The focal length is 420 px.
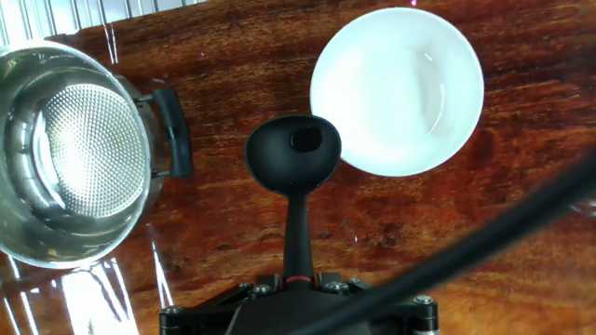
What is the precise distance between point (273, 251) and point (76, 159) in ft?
1.024

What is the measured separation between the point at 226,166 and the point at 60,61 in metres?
0.251

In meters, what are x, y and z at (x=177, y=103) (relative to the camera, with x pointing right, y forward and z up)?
(-0.142, 0.482, 0.080)

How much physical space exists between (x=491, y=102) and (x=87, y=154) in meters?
0.556

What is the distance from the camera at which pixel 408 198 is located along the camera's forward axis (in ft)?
1.864

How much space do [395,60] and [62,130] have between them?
0.472 m

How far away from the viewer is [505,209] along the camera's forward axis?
553mm

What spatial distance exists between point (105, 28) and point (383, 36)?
1.258 feet

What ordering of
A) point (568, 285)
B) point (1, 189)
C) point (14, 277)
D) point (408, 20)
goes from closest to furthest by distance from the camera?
point (408, 20) → point (568, 285) → point (1, 189) → point (14, 277)

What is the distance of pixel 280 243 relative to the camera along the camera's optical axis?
1.973ft

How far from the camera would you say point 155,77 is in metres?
0.591

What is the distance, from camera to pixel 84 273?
25.56 inches

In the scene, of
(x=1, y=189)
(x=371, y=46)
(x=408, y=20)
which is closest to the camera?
(x=408, y=20)

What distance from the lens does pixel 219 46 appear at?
1.881 ft

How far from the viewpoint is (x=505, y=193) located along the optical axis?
0.550m

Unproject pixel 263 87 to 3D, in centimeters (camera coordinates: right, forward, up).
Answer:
(-5.3, 57.3, 11.8)

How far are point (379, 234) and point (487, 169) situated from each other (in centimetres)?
16.5

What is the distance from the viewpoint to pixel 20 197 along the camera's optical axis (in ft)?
1.993

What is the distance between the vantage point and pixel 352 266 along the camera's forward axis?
0.592m

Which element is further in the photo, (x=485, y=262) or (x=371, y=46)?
(x=485, y=262)

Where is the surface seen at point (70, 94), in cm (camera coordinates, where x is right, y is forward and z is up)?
(-32.4, 59.2, 11.1)
